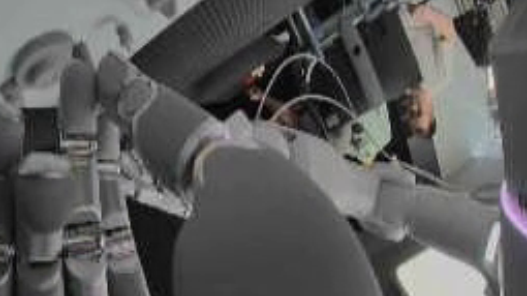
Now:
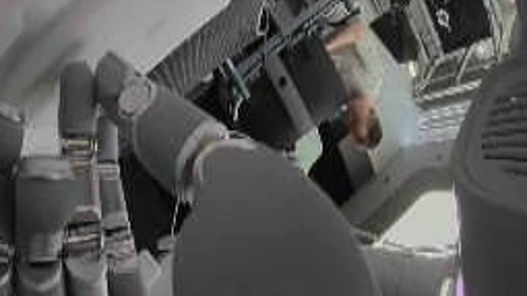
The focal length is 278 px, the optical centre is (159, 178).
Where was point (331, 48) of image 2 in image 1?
[408, 26]
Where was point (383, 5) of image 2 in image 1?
[466, 1]
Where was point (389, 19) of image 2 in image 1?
[471, 17]
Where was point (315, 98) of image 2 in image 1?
[389, 73]
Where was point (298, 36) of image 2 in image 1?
[376, 9]
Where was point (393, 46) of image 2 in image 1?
[472, 46]
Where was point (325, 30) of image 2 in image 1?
[403, 8]
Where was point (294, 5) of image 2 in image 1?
out of view
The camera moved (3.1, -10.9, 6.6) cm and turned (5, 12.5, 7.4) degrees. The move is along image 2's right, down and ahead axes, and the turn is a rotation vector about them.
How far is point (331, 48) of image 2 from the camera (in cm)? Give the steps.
In image 1: (408, 26)
Lens distortion: too large to triangulate
Depth ≈ 122.4 cm
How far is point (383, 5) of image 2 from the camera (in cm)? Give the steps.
In image 1: (466, 1)
Lens distortion: too large to triangulate
Depth ≈ 216.9 cm
